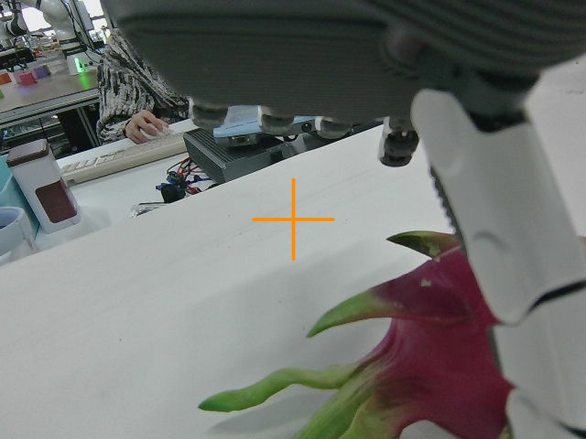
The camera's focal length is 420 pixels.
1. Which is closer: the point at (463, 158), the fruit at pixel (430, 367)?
the point at (463, 158)
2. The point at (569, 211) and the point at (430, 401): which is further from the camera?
the point at (569, 211)
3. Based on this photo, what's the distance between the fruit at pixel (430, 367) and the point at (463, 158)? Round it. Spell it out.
fourteen centimetres
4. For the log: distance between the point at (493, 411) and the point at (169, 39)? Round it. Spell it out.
eighteen centimetres
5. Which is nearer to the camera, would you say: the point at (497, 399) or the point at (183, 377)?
the point at (497, 399)
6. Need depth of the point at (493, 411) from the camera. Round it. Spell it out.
seventeen centimetres
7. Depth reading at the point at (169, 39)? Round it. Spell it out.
eight centimetres
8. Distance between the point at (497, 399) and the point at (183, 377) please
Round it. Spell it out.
nineteen centimetres
